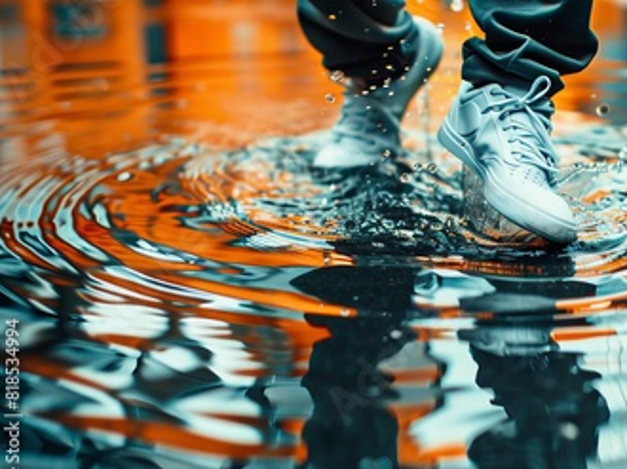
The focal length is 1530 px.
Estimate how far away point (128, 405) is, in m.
1.52
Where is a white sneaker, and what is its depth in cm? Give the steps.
Pixel: (512, 154)
Edge pixels: (470, 84), (559, 242)
Span in the image = sqrt((559 - 470)^2 + (242 - 84)^2) = 181 px
Actual span: about 23.0 cm
Depth = focal length * actual span / span in the image = 1530 * 23.0 / 181 = 194.4 cm
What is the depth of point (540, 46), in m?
1.96
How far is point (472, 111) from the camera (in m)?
2.00
